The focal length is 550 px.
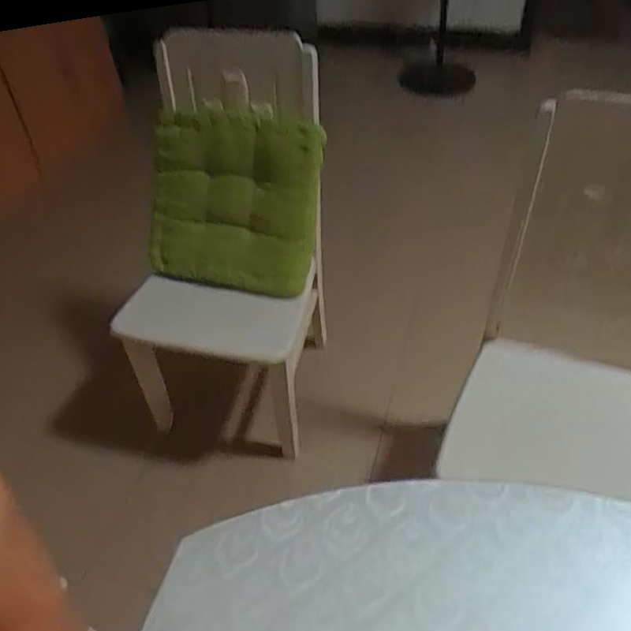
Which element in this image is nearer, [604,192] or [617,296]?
[604,192]

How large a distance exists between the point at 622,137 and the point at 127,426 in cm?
154.0

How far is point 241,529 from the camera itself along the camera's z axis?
1.927 feet

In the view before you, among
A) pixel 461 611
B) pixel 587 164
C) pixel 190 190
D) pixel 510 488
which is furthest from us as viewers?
pixel 190 190

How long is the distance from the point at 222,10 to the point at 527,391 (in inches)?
35.54

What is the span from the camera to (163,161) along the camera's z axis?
47.77 inches

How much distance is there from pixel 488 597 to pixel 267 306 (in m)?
0.929

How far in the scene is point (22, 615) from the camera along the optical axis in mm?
313

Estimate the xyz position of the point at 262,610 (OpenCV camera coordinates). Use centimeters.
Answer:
(-5.2, 28.7, 53.4)

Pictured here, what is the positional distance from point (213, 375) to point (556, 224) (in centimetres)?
84.3

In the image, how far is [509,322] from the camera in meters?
1.331

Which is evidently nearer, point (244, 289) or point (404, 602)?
point (404, 602)

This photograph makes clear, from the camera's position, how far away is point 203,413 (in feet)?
4.687

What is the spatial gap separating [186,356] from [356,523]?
2.817 ft

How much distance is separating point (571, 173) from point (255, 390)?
84.1 centimetres

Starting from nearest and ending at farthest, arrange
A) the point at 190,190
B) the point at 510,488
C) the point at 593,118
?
the point at 510,488, the point at 593,118, the point at 190,190

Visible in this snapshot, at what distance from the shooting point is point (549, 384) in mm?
1123

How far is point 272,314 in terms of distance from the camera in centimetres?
137.2

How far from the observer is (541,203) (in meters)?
1.011

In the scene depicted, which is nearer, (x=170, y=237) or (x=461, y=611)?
(x=461, y=611)

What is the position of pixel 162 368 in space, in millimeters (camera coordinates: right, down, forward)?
(-394, 137, 1405)

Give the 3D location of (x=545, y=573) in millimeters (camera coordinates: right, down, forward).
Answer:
(225, 253, 536)

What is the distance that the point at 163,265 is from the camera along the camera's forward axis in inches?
54.49
